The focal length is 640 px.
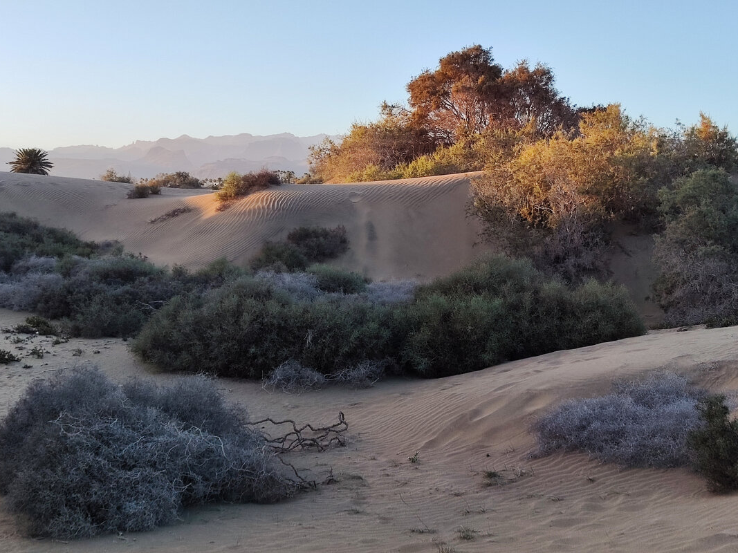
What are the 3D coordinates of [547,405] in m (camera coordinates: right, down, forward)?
(2.00, 1.45, 7.13)

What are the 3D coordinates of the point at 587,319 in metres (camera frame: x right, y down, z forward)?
(3.74, 0.74, 10.90)

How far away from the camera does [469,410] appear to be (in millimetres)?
7561

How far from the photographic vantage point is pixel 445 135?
39.1 metres

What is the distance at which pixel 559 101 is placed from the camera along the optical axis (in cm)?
3943

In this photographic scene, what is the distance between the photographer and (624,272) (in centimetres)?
1987

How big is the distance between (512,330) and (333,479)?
563cm

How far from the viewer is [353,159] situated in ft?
126

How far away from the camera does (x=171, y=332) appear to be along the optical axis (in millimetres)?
10921

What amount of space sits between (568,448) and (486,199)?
16.9 metres

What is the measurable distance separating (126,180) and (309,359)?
3605 cm

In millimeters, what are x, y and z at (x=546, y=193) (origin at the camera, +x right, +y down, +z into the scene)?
(5749, -2697, 20575)

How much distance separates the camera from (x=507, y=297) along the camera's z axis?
11309 mm

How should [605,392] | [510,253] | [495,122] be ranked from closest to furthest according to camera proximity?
1. [605,392]
2. [510,253]
3. [495,122]

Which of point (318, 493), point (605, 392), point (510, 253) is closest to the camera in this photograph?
point (318, 493)

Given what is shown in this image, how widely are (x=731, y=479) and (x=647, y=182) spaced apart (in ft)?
56.5

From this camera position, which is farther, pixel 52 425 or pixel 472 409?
pixel 472 409

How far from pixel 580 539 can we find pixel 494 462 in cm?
209

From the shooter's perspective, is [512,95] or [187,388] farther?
[512,95]

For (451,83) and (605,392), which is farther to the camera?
(451,83)

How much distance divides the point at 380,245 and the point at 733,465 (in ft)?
61.4

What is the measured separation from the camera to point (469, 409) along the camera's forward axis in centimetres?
760

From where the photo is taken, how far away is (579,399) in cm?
696
